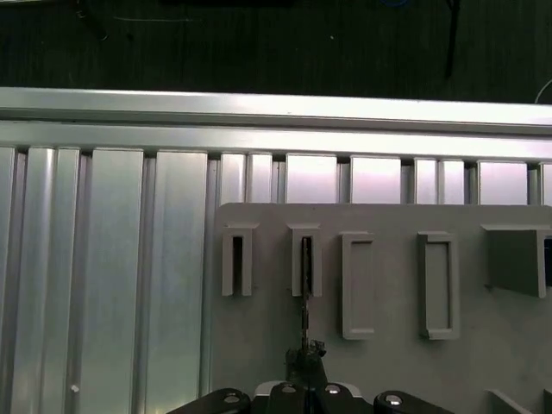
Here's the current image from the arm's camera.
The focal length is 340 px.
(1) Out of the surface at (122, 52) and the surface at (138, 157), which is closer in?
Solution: The surface at (138, 157).
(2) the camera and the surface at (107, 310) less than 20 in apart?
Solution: Yes
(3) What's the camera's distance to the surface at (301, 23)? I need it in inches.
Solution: I'd estimate 40.8 in.
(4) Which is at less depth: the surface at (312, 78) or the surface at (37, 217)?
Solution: the surface at (37, 217)
